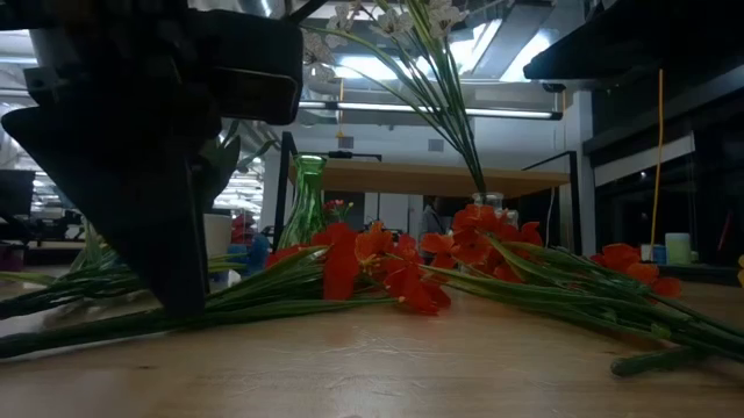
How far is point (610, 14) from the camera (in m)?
0.247
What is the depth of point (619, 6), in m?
0.243
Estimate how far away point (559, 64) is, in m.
0.269
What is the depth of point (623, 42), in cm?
25.2
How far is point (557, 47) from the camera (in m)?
0.266
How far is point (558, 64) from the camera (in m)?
0.269
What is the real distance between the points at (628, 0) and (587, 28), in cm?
2.5
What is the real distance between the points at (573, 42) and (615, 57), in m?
0.028
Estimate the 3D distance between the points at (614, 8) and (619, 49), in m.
0.025
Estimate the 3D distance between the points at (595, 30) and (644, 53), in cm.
3.4
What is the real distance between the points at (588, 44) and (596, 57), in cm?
1.0
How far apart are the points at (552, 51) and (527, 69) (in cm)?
3.8
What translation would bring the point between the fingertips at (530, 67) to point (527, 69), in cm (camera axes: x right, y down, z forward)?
0.3, -0.4, 1.4
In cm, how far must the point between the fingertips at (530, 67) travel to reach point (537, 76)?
1.7
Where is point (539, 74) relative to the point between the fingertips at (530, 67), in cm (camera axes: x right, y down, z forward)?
1.3, 0.1, 1.2
